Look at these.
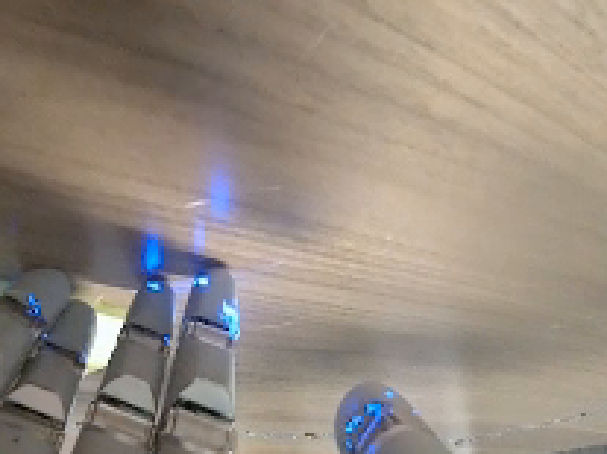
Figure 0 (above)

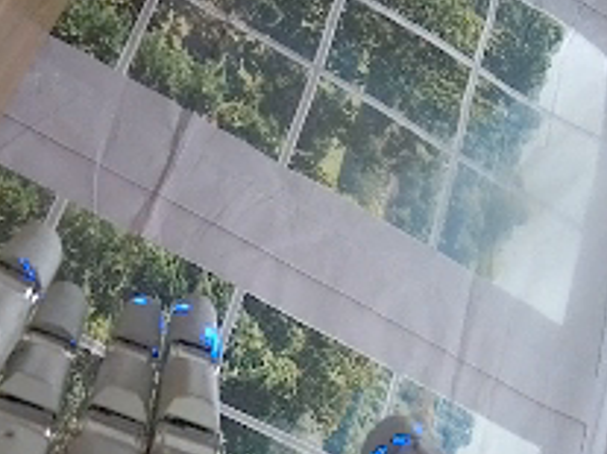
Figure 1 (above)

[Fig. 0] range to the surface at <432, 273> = 22 cm
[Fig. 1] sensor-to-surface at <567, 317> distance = 85 cm
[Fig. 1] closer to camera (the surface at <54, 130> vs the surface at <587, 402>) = the surface at <54, 130>
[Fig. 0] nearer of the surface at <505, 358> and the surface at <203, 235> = the surface at <203, 235>
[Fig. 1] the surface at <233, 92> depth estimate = 75 cm
